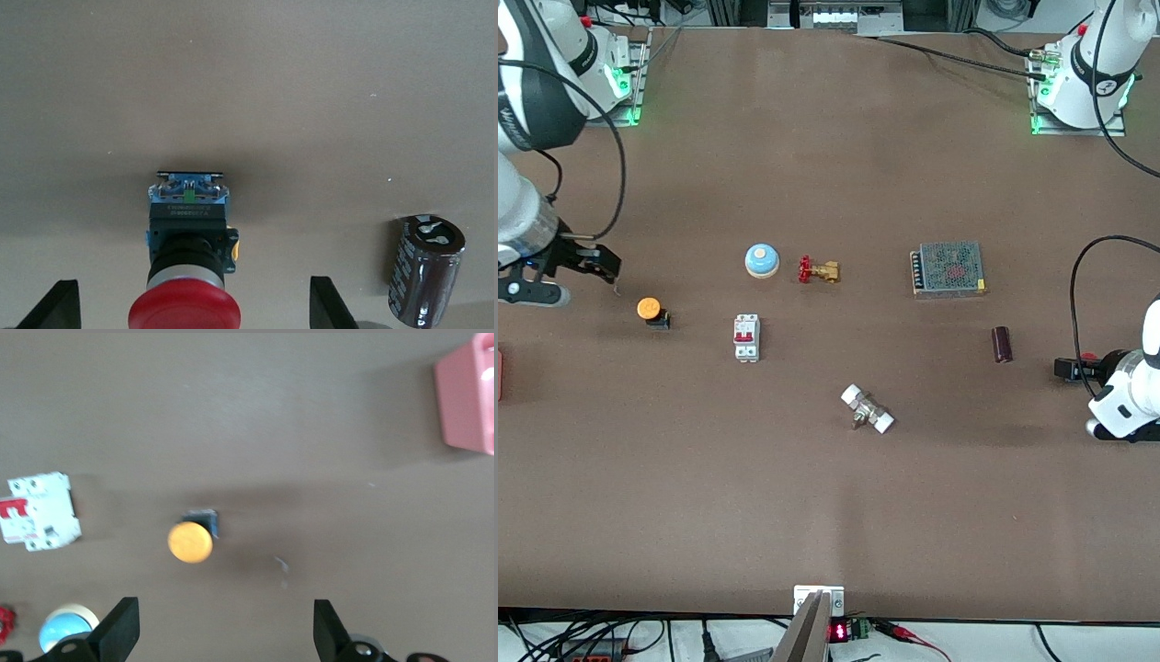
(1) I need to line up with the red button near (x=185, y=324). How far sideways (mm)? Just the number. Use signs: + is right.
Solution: -2
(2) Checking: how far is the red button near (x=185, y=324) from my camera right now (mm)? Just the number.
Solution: 132
